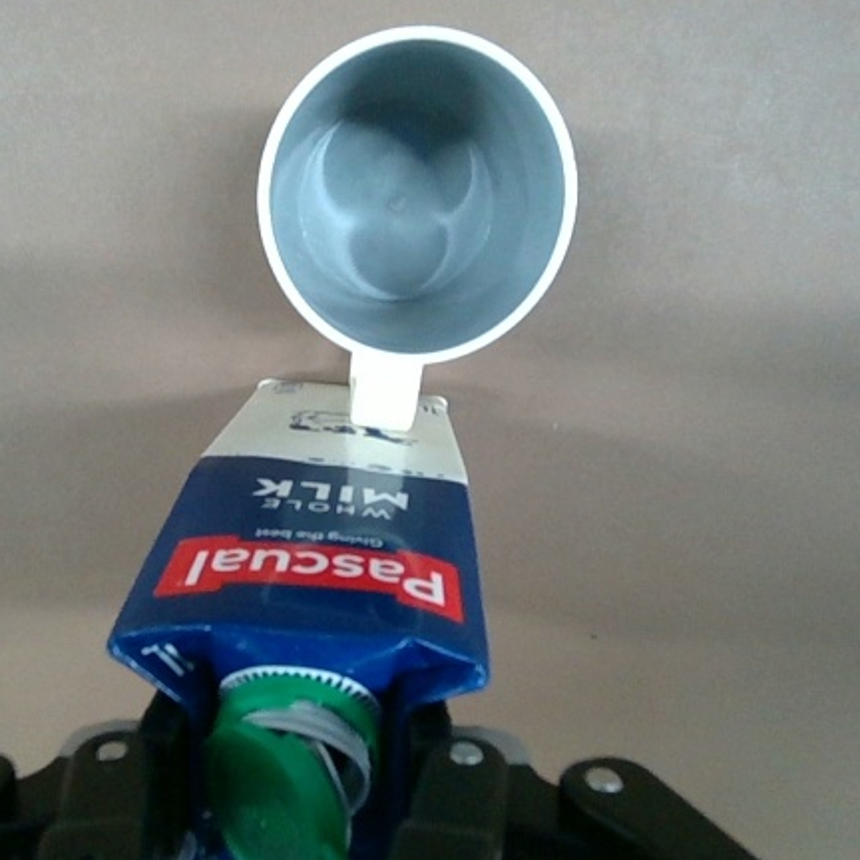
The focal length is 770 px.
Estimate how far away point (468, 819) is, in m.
0.097
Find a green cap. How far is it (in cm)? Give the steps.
Pixel: (279, 807)
Edges: (208, 771), (343, 796)
Size in the image = √((343 − 208)² + (796 − 771)²) = 137 px
Real size ≈ 2.3 cm
Depth = focal length × real size ÷ size in the image = 770 × 2.3 ÷ 137 = 12.9 cm
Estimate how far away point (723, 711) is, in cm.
34.6
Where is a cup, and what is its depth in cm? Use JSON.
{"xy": [421, 178], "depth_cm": 26.8}
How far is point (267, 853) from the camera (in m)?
0.123
